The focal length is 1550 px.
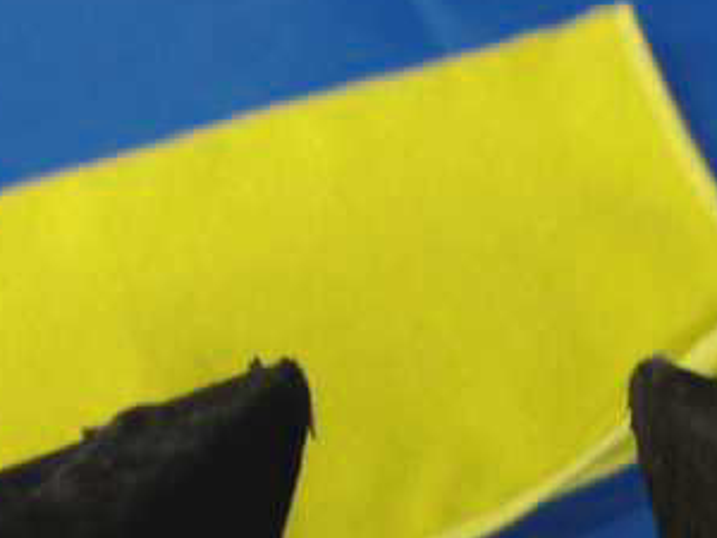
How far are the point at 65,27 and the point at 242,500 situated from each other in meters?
0.37

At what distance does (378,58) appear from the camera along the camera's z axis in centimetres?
45.4

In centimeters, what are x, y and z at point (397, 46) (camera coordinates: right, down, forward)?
(1.2, -6.5, 45.6)

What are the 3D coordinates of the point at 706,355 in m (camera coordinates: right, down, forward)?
(0.086, 0.021, 0.379)

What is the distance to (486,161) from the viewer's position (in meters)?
0.42

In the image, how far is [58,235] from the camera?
41.6 cm

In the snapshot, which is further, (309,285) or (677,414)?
(309,285)

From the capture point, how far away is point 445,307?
0.40 meters

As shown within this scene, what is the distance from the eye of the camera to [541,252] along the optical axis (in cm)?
40.4

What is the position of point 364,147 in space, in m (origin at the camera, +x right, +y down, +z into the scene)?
(0.002, -0.033, 0.429)

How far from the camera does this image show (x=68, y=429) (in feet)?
1.24

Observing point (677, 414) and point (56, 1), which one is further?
point (56, 1)

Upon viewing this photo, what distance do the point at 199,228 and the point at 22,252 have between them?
46mm

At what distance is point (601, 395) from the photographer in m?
0.38

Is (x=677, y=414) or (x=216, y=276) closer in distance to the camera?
(x=677, y=414)

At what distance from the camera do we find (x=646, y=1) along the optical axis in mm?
461

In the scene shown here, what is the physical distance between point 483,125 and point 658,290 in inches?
2.85

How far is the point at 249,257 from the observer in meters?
0.41

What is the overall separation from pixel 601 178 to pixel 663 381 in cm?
28.2

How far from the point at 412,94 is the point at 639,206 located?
7.4 cm

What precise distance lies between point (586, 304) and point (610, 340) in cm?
1.2
